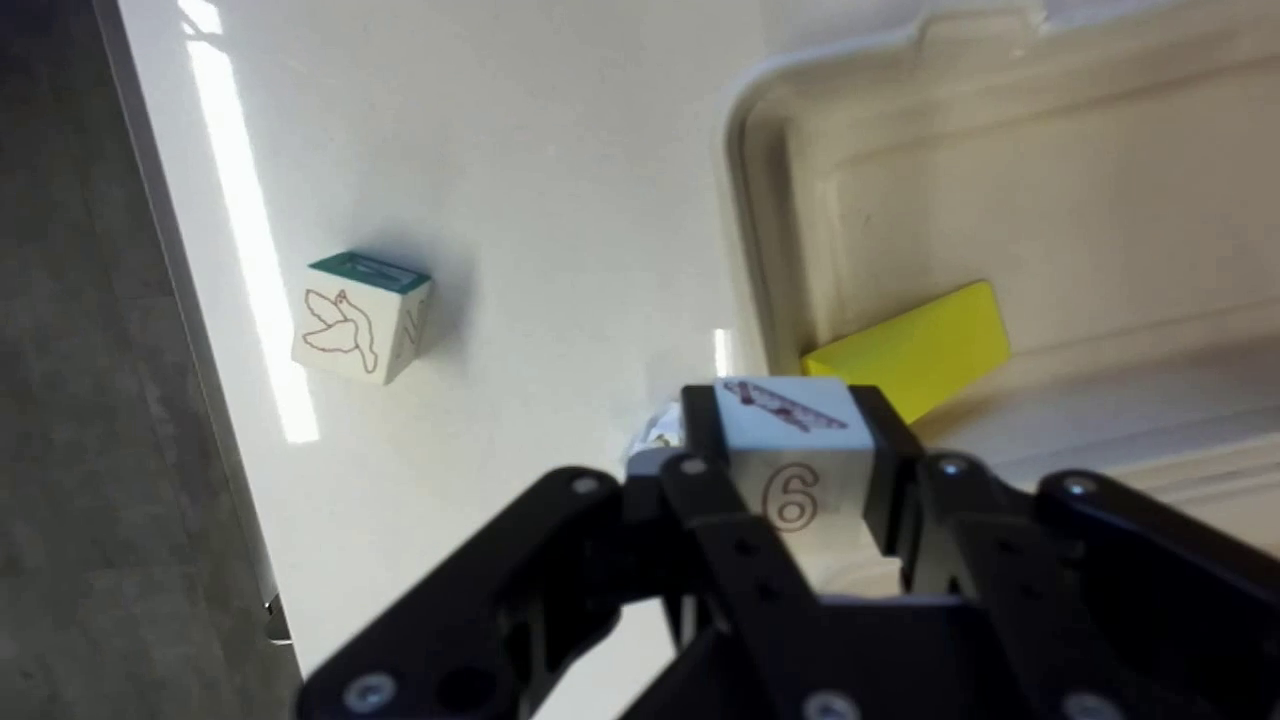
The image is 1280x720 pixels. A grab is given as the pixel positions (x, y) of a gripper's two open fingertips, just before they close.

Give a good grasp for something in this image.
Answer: [[290, 287], [453, 334]]

